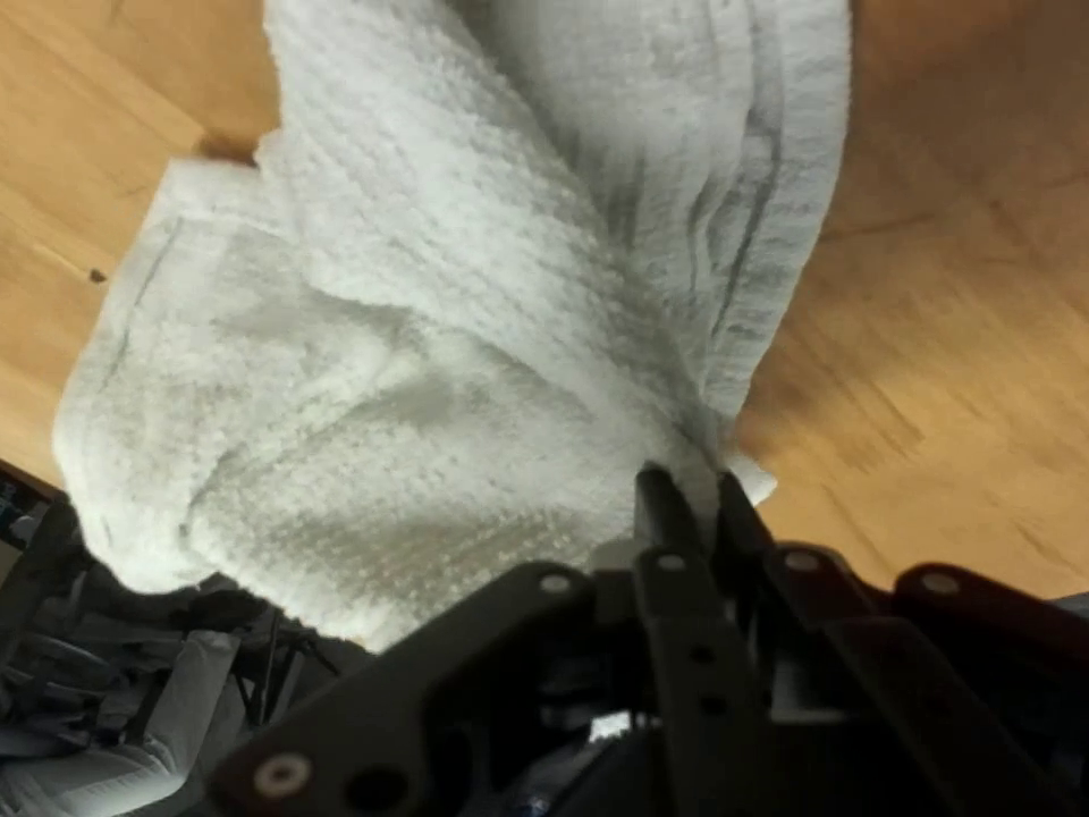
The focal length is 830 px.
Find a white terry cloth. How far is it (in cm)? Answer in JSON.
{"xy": [305, 319], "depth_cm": 19.8}
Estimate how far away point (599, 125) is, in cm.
16.8
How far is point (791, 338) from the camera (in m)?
0.214
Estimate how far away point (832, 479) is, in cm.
25.6
